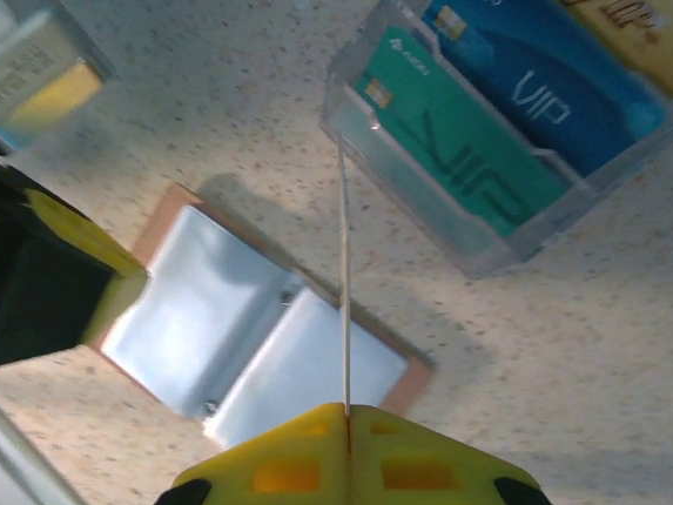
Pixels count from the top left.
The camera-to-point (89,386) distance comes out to 257 mm.
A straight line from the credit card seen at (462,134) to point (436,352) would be 104 mm long.
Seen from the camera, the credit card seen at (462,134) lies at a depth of 172 mm.
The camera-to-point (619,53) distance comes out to 153 mm.
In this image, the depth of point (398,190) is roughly 212 mm.
